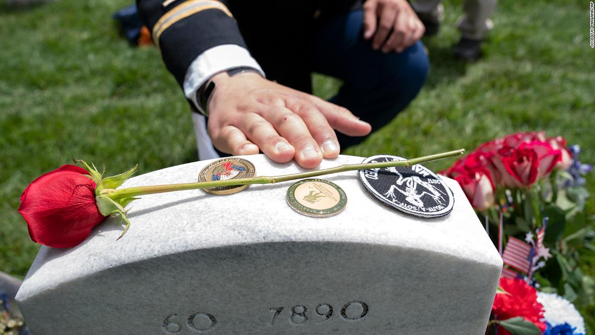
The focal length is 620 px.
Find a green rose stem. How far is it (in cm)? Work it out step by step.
Pixel: (263, 178)
Edges: (102, 193), (462, 151)
Size in the image = √((462 - 102)² + (193 - 151)²) = 362 px
Physical size ≈ 26.1 cm
Distance = focal length × physical size / size in the image = 620 × 26.1 / 362 = 44.7 cm
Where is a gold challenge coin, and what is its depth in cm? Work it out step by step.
Pixel: (316, 197)
Edges: (286, 195), (346, 201)
Size in the image = √((346 - 286)² + (201 - 195)²) = 60 px
Physical size ≈ 4.3 cm
Distance = focal length × physical size / size in the image = 620 × 4.3 / 60 = 44.4 cm
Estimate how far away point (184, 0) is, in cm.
62.1
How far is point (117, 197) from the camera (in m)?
0.445
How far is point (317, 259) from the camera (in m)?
0.425
